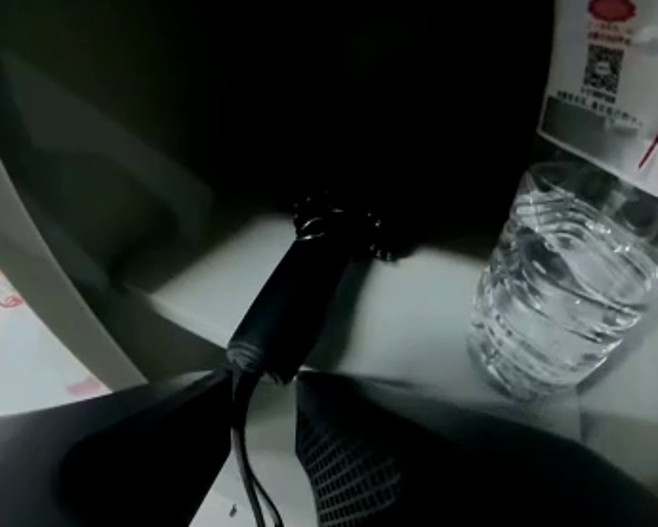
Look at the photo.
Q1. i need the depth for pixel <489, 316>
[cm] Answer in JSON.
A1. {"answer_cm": 13.0}

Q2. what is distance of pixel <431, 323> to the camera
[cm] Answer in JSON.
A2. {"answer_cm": 16.9}

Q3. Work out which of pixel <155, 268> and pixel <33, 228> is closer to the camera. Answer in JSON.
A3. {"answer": "pixel <33, 228>"}

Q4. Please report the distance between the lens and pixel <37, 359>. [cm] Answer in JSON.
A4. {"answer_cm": 45.4}

